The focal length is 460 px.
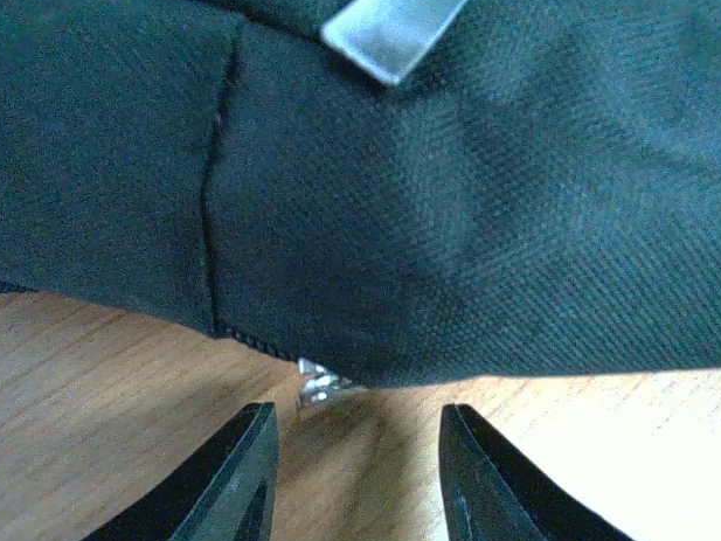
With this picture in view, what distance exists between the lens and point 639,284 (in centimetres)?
8.3

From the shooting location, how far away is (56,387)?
10.4 centimetres

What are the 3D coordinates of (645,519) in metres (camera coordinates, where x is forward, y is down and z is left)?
(0.107, 0.059, -0.067)

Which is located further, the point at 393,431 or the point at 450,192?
the point at 393,431

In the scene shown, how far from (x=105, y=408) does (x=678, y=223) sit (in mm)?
124

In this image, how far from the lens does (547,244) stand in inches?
3.17

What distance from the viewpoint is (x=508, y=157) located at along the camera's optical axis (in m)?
0.08

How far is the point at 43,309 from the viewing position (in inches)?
4.32

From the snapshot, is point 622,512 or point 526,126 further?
point 622,512

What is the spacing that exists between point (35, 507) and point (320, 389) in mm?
64

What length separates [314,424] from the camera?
10.7 cm

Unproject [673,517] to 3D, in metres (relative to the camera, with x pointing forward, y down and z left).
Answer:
(0.108, 0.059, -0.074)

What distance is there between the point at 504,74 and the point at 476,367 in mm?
53

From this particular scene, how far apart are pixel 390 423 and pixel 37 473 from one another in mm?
78

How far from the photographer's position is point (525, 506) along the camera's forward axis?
55 millimetres

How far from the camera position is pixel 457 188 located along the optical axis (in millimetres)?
79

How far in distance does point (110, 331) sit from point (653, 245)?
0.12 meters

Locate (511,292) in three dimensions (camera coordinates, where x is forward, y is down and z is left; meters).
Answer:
(0.082, 0.004, -0.027)

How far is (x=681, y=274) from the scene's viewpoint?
8.3cm

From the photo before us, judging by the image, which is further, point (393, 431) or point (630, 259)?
point (393, 431)
